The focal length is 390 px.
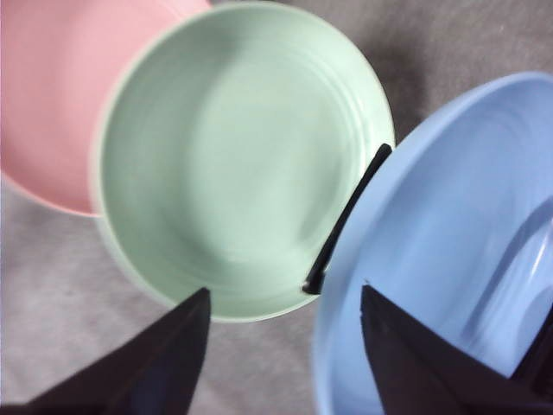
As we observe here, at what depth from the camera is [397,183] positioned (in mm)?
131

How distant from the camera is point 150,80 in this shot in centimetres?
21.7

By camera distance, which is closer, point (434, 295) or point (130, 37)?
point (434, 295)

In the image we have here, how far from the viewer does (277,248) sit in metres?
0.285

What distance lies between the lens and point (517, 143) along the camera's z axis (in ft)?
0.641

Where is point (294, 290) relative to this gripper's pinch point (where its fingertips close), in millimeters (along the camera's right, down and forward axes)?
(7, 30, 155)

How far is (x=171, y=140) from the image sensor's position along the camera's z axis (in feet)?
0.800

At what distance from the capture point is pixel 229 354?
32.2 cm

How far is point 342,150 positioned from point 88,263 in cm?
27.5

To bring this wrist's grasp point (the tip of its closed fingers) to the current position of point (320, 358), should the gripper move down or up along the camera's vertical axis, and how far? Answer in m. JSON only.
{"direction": "down", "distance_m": 0.023}

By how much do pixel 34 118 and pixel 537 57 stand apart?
384 mm

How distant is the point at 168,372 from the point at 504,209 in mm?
204

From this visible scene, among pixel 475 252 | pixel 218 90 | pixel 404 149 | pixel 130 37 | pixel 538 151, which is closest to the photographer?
pixel 404 149

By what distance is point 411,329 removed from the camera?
9.1 centimetres

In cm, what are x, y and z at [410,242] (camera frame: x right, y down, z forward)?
(6.2, 1.8, 18.9)

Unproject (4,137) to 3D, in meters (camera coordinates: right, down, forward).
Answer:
(-0.206, -0.051, 0.288)

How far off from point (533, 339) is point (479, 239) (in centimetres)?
7.6

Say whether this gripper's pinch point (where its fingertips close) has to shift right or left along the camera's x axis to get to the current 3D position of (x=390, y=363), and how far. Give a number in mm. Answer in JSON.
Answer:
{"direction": "right", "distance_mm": 25}

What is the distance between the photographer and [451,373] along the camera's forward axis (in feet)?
0.245

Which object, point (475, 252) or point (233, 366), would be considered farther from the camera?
point (233, 366)

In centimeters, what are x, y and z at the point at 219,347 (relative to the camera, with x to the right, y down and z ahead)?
(-5.3, 11.8, 32.6)

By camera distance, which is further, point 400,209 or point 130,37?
point 130,37

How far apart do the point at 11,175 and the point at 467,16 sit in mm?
372

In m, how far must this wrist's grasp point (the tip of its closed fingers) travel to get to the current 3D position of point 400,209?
0.074

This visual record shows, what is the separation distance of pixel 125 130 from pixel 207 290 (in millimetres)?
135

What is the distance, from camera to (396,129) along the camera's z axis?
1.032 feet

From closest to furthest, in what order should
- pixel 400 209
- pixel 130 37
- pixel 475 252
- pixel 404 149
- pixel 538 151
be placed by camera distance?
pixel 404 149 → pixel 400 209 → pixel 538 151 → pixel 475 252 → pixel 130 37
